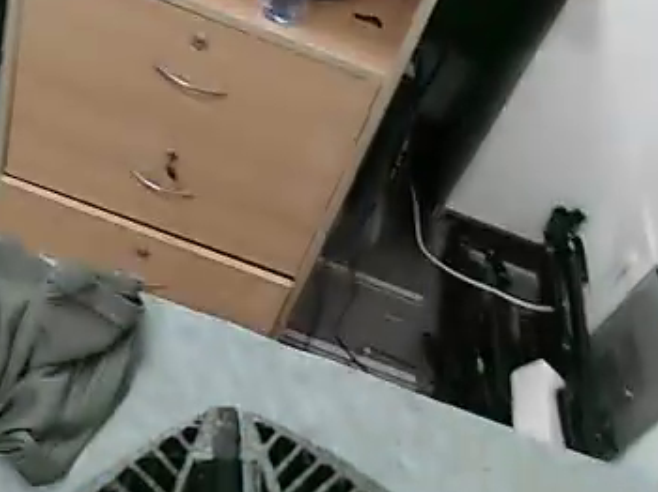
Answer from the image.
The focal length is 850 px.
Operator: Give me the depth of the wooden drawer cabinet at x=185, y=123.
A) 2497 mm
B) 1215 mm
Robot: B
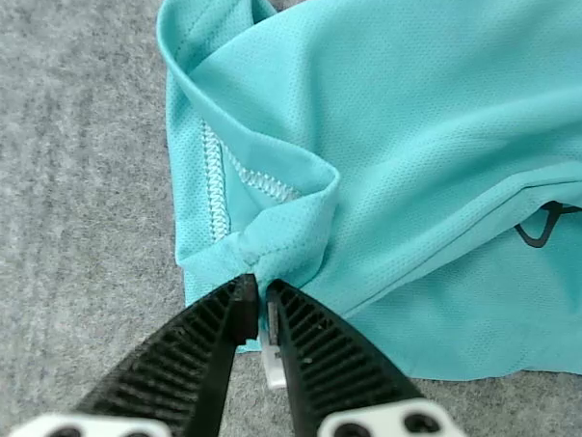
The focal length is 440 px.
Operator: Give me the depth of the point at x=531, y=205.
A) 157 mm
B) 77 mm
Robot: A
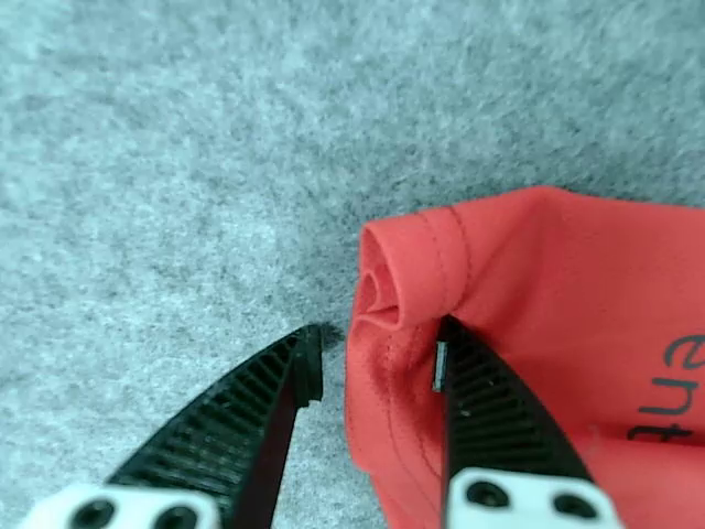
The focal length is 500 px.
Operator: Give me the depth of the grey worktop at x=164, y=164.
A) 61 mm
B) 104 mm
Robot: B
